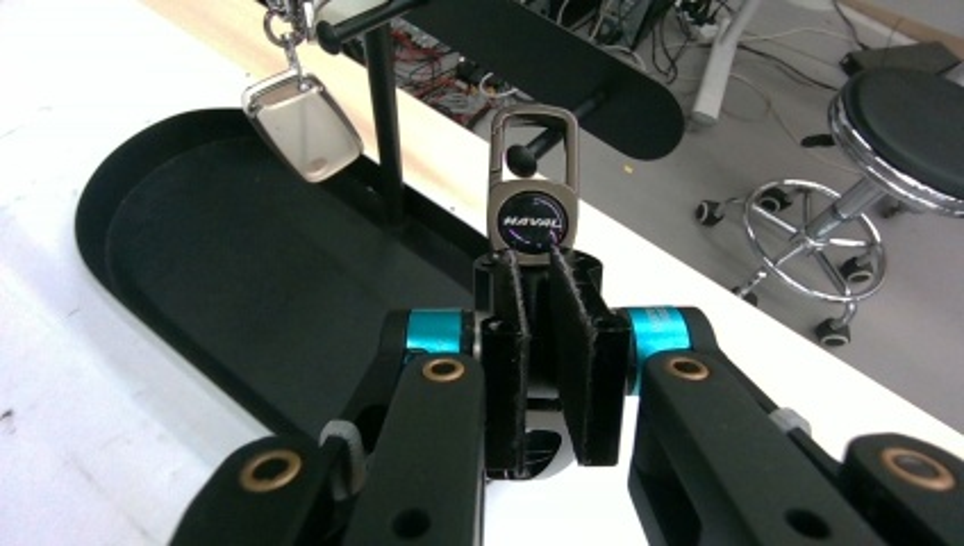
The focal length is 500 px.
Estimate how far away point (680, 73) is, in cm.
149.3
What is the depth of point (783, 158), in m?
1.37
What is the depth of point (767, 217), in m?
1.09
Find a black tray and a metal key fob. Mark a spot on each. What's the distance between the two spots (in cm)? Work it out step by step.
Black tray: pixel (255, 262), depth ~ 29.9 cm
Metal key fob: pixel (292, 110), depth ~ 22.7 cm
Gap across the image ~ 8.5 cm
Depth gap = 29.9 - 22.7 = 7.2 cm
Distance = sqrt(gap across the image**2 + depth gap**2) = sqrt(8.5**2 + 7.2**2) = 11.1 cm
